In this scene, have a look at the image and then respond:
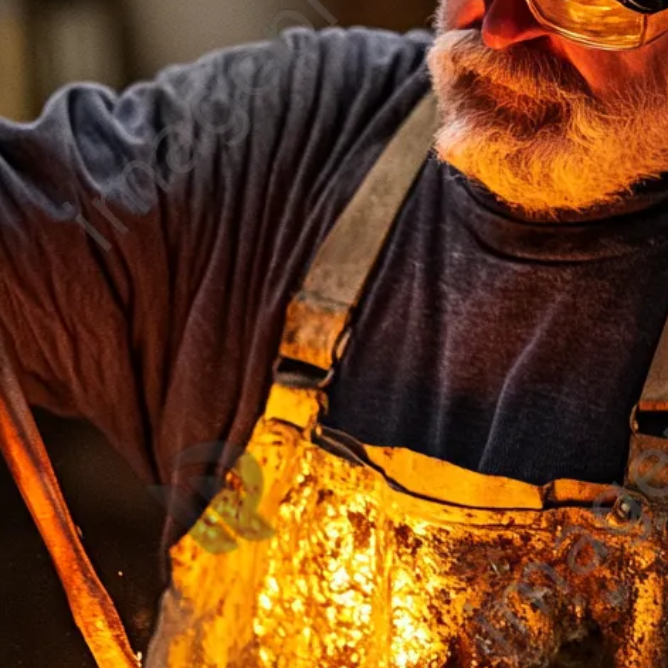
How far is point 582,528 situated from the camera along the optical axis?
14.6 ft

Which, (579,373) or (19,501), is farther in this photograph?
(19,501)

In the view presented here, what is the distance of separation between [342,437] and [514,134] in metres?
0.40

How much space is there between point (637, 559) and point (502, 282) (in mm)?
480

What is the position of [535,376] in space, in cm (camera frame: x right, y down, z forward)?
(22, 5, 465)

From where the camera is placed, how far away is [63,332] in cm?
503

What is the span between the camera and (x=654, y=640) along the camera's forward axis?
4.46 metres

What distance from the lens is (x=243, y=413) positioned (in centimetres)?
495

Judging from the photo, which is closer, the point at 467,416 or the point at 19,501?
the point at 467,416

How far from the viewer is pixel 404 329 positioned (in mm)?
4846

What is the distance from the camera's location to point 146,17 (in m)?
9.19

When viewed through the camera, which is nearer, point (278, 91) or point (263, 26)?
point (278, 91)

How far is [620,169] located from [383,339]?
0.38 meters

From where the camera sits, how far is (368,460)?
15.3 feet

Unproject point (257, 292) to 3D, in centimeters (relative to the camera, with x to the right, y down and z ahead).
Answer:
(-9, -5, 502)

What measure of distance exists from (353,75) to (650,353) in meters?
0.73

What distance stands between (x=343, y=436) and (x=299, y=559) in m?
0.15

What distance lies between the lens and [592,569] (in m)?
4.45

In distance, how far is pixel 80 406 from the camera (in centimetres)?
519

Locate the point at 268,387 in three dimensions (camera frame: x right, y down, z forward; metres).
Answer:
(-0.08, 0.06, 4.93)

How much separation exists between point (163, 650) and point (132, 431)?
0.38 meters
